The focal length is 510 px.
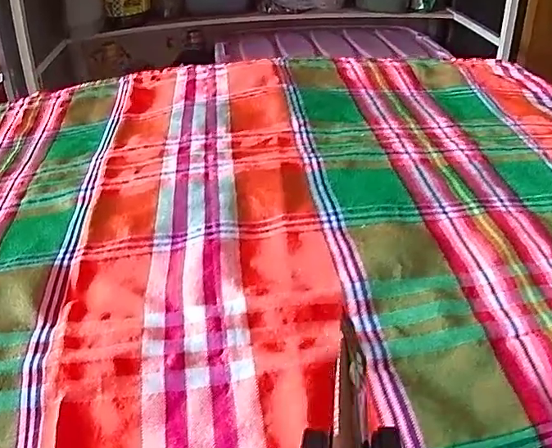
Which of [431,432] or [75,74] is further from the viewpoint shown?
[75,74]

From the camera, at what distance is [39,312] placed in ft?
0.674

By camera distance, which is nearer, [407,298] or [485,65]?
[407,298]

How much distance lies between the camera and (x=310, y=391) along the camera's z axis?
167mm

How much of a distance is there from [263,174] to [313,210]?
0.042 m

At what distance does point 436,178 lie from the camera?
0.931 ft

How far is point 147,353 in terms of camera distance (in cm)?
18.4

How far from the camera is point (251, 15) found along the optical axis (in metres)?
1.148

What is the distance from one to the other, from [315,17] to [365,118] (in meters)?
0.928

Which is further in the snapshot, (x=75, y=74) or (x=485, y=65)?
(x=75, y=74)

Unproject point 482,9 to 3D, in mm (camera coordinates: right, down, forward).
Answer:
(486, -557, 1107)

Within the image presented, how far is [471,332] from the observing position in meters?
0.187

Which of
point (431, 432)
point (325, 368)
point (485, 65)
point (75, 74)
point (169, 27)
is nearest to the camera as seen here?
point (431, 432)

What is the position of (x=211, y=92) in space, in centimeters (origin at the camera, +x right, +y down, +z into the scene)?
(-5.2, -10.4, 38.6)

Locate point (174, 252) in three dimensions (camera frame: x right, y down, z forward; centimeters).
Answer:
(-4.8, 1.3, 23.6)

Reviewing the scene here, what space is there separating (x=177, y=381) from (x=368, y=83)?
304mm

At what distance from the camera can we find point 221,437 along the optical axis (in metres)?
0.156

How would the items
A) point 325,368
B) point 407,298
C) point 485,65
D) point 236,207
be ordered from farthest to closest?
1. point 485,65
2. point 236,207
3. point 407,298
4. point 325,368

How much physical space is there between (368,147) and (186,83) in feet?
0.578

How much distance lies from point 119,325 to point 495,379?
149mm

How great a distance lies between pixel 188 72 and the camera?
421mm

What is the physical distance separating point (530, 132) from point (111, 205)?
0.289 m

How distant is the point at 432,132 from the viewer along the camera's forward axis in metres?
0.334
